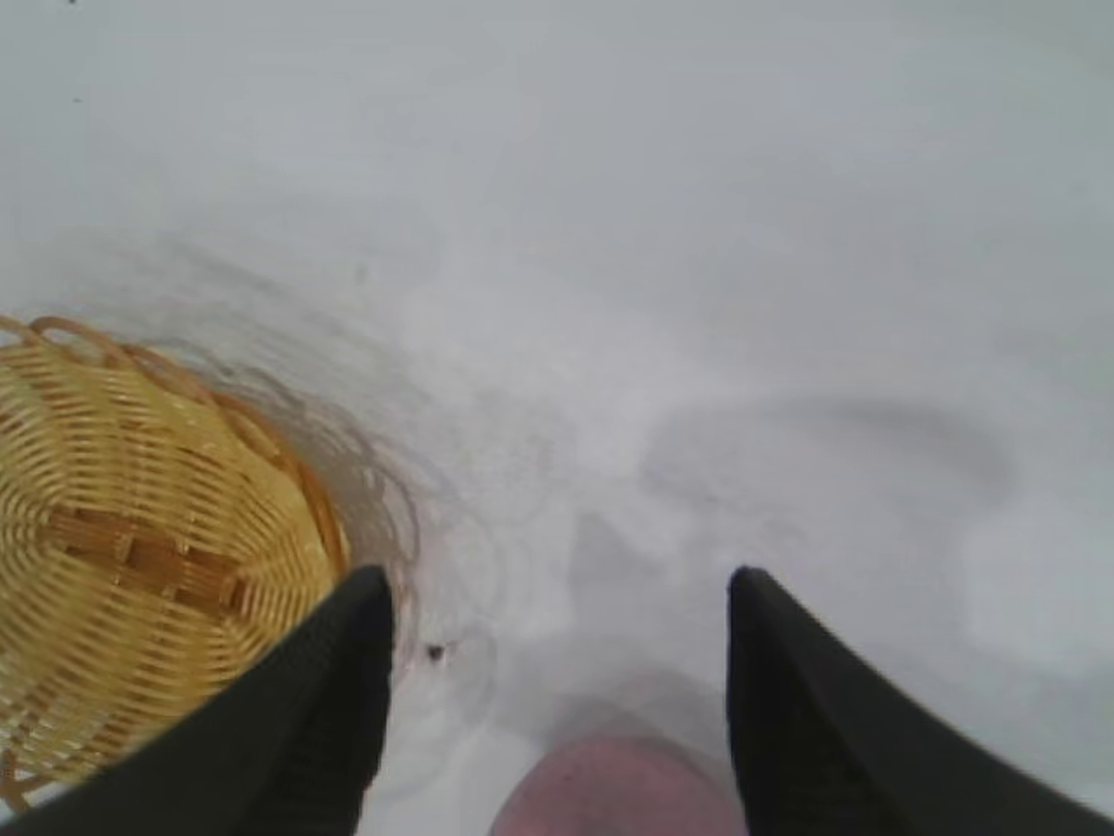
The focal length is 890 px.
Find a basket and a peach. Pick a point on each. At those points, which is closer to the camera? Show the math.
Basket: pixel (148, 577), depth ~ 26.1 cm
Peach: pixel (618, 793), depth ~ 21.4 cm
Depths: 21.4 < 26.1
Closer to the camera: peach
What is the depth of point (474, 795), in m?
0.233
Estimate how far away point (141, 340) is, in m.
0.280
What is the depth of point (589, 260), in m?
0.246
